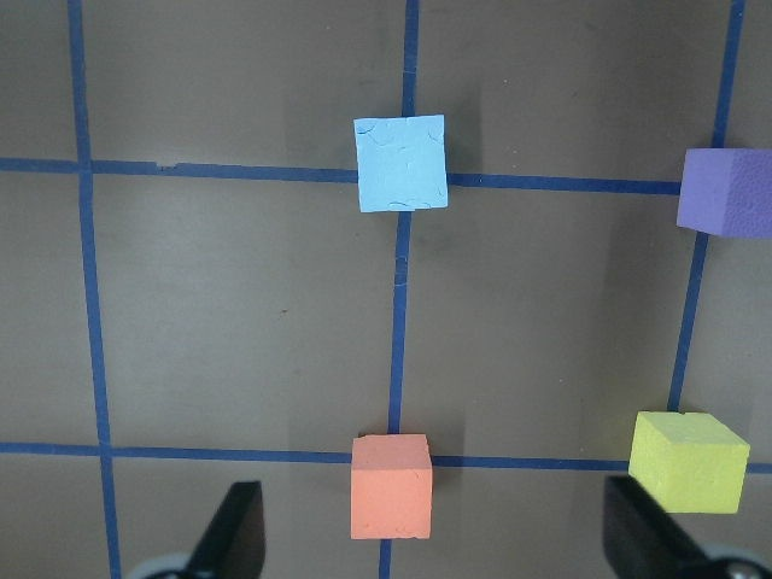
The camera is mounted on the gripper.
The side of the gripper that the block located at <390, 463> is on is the left.
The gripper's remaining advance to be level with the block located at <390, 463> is 25.7 cm.
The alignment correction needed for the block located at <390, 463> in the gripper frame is 1.1 cm left and 10.4 cm down.
